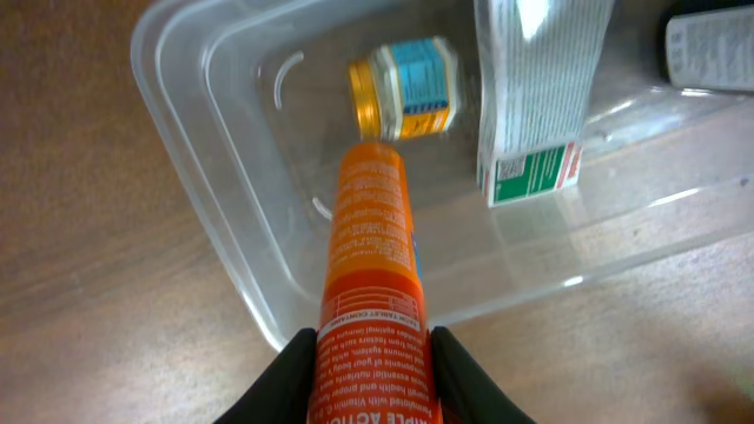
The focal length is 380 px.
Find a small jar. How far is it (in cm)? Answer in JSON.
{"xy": [404, 78], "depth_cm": 16.7}
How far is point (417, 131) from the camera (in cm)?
18.3
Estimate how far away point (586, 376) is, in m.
0.29
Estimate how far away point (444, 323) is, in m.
0.27
